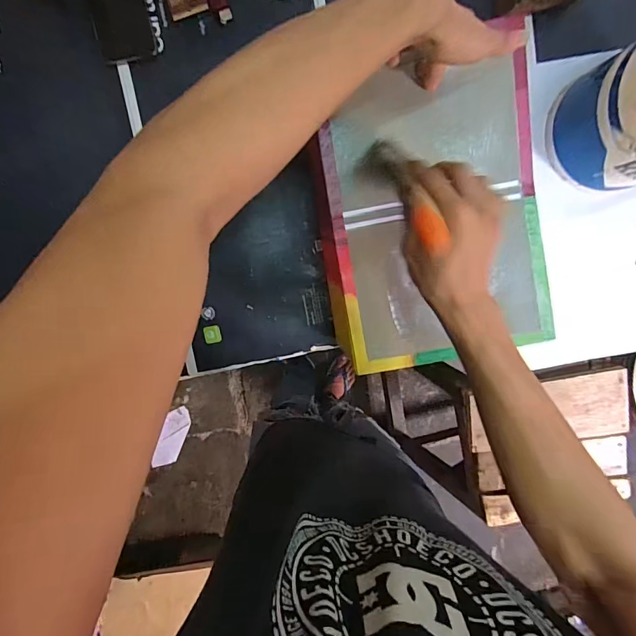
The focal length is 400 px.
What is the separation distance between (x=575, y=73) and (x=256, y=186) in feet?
1.920

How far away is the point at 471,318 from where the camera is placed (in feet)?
1.171

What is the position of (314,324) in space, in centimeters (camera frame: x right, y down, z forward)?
(-0.8, 1.0, 62.1)

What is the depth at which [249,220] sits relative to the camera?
57.8 centimetres

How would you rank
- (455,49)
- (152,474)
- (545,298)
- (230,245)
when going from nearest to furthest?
(455,49) < (545,298) < (230,245) < (152,474)

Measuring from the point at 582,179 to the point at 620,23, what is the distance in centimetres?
21.6

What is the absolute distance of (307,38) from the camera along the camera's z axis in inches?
9.07

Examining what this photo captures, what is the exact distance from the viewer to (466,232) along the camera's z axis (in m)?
0.342

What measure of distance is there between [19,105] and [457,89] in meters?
0.605

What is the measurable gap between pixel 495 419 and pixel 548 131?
0.482m

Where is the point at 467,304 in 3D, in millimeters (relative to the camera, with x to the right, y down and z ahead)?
(129, -12, 357)

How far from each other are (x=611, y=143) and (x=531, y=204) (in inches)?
5.67

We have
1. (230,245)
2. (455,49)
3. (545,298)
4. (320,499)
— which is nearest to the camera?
(455,49)

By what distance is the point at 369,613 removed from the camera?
0.252m

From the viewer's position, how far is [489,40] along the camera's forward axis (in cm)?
33.6

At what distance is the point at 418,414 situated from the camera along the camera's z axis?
1.555m

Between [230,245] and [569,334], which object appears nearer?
[230,245]

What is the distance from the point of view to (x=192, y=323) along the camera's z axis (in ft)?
0.599

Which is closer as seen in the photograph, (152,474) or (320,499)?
(320,499)

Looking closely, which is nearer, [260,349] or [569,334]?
[260,349]

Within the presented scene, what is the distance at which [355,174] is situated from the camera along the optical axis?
45.9 cm

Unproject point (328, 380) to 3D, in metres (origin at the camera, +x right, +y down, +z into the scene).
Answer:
(0.032, 0.219, 1.394)

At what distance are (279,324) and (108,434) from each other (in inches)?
19.00
